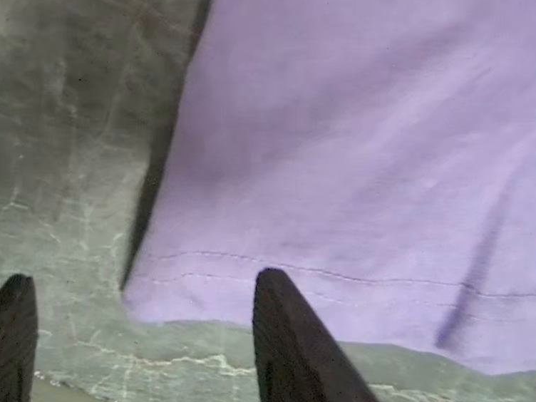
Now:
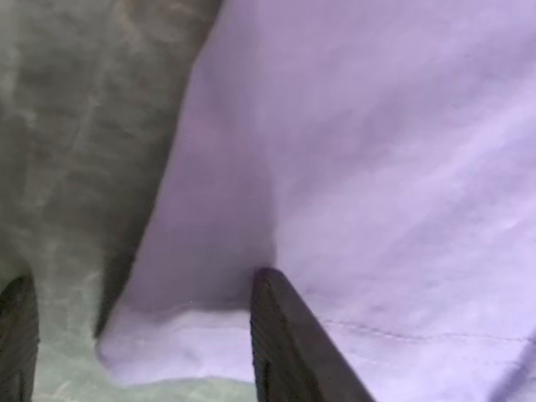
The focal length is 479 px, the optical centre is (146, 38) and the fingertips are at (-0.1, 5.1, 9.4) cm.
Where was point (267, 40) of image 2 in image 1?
[237, 48]
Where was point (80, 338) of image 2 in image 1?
[110, 290]
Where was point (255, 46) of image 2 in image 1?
[229, 53]
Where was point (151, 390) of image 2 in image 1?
[165, 337]
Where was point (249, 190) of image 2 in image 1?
[231, 161]
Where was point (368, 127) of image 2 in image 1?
[314, 109]
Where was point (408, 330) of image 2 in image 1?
[363, 274]
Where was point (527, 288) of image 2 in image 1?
[452, 238]
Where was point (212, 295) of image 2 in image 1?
[209, 249]
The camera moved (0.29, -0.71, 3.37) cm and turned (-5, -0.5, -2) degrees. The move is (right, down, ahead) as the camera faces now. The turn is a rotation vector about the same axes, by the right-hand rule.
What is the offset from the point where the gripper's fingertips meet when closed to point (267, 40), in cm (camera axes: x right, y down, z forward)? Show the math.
Same point in image 1: (237, 48)
Lens distortion: small
Corrected for the turn = (237, 48) rotated by (5, 0.5, 2) degrees = (242, 9)
Disparity in y = 9 - 40 = -31 px
Pixels from centre = 9 - 38 = -29 px
Depth = (focal length * move down - pixels from centre * move ahead) / disparity = (479 * (-0.71) - (-29) * 3.37) / (-31) = (-340.09 - (-97.73)) / (-31) = -242.36 / (-31) = 7.8 cm
Right of the camera = (x - centre x) * depth / focal length = (267 - 146) * 7.8 / 479 = 2.0 cm
Down from the camera = (y - centre y) * depth / focal length = (40 - 38) * 7.8 / 479 = 0.0 cm
Offset = (right, down, depth) - fingertips = (2.0, 0.0, 7.8) - (-0.1, 5.1, 9.4) = (2.1, -5.1, -1.6) cm
Between the fingers? no
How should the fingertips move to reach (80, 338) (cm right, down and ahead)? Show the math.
Same point in image 1: (110, 290)
Lens distortion: small
Corrected for the turn = (110, 290) rotated by (5, 0.5, 2) degrees = (108, 237)
Disparity in y = 237 - 338 = -101 px
Pixels from centre = 237 - 38 = 199 px
Depth = (focal length * move down - pixels from centre * move ahead) / disparity = (479 * (-0.71) - 199 * 3.37) / (-101) = (-340.09 - 670.63) / (-101) = -1010.72 / (-101) = 10.0 cm
Right of the camera: about -1.4 cm
Down from the camera: about 5.9 cm
Offset = (right, down, depth) - fingertips = (-1.4, 5.9, 10.0) - (-0.1, 5.1, 9.4) = (-1.3, 0.8, 0.6) cm
Between the fingers? yes
